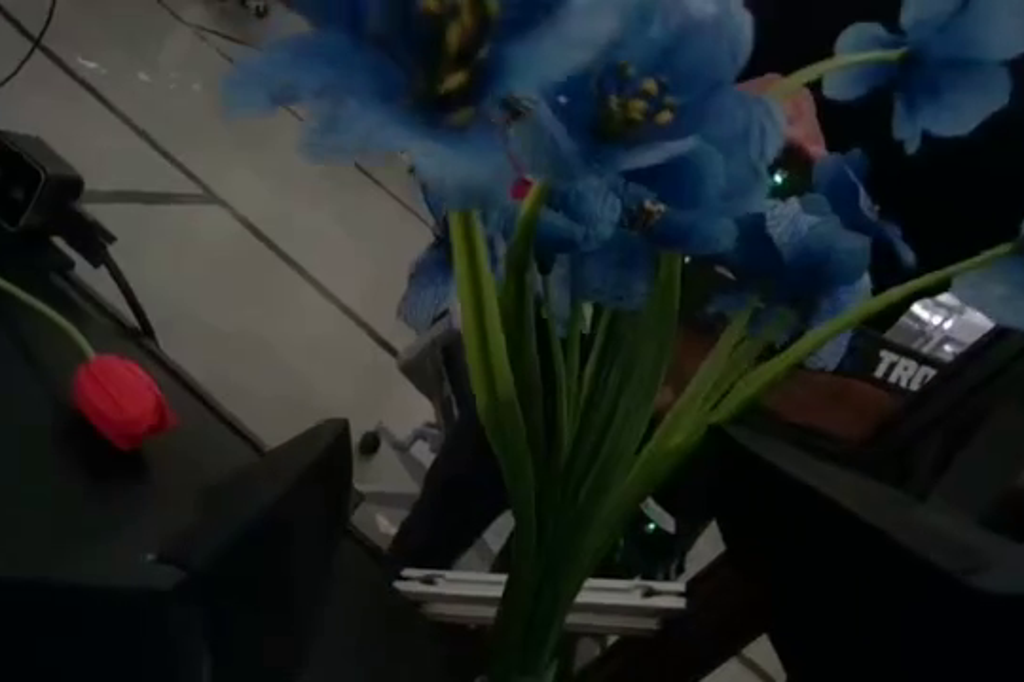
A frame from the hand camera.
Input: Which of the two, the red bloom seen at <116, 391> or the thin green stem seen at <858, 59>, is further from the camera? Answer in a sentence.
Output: From the camera's viewpoint, the farther of the red bloom seen at <116, 391> and the thin green stem seen at <858, 59> is the red bloom.
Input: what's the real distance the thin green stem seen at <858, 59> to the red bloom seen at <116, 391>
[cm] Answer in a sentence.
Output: The segment joining the thin green stem seen at <858, 59> and the red bloom seen at <116, 391> has a length of 30.5 cm.
